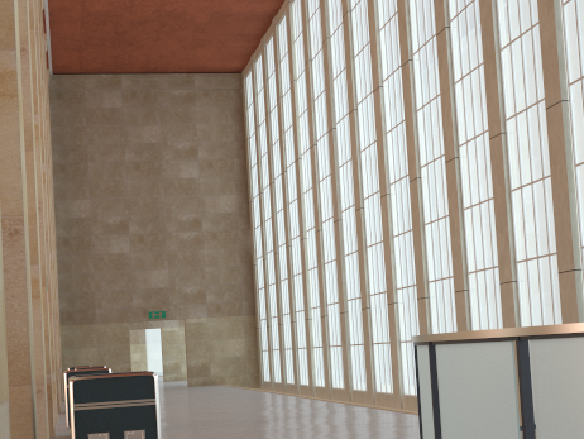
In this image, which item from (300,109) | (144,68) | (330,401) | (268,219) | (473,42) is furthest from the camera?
(144,68)

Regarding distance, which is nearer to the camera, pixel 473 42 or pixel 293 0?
pixel 473 42

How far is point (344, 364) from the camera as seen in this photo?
42.2 m

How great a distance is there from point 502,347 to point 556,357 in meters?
0.89

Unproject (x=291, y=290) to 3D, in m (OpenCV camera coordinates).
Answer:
(-0.02, 3.29, 51.77)

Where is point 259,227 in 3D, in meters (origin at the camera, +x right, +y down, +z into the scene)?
(-1.73, 0.43, 60.41)

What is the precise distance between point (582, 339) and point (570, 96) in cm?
1433

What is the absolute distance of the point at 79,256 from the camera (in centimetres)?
6058

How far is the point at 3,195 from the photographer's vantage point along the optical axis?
1380 cm

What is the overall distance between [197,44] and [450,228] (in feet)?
99.1

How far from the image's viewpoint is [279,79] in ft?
173

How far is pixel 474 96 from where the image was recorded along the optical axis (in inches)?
1116

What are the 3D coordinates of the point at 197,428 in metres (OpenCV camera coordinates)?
(-2.20, 4.87, 25.97)

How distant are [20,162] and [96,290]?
4741 centimetres

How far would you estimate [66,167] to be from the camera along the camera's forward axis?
61047 millimetres

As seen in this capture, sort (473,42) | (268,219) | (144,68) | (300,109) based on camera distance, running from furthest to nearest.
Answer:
(144,68), (268,219), (300,109), (473,42)

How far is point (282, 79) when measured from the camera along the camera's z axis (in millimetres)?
52689

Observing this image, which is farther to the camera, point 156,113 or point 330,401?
point 156,113

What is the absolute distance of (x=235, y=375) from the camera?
2417 inches

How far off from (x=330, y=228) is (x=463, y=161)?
1540 cm

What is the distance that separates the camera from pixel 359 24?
38952 millimetres

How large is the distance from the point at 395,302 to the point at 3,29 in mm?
22992

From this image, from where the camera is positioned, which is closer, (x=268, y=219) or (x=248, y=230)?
(x=268, y=219)
